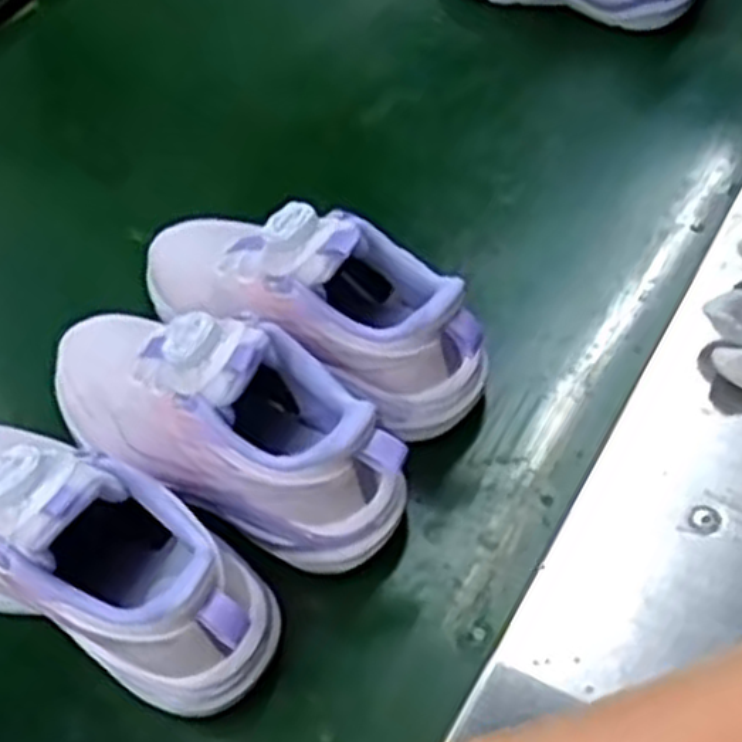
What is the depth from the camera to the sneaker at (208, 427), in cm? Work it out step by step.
Edges: (69, 326), (402, 521)
Actual size across the view ≈ 19.1 cm
Apparent size = √((402 − 69)² + (521 − 326)²) = 386 px
Focal length ≈ 1040 px
Depth = focal length × actual size / apparent size = 1040 × 19.1 / 386 = 51.5 cm
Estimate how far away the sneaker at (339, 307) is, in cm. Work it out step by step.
Edges: (157, 233), (481, 395)
Actual size across the view ≈ 19.4 cm
Apparent size = √((481 − 157)² + (395 − 233)²) = 362 px
Depth = focal length × actual size / apparent size = 1040 × 19.4 / 362 = 55.7 cm
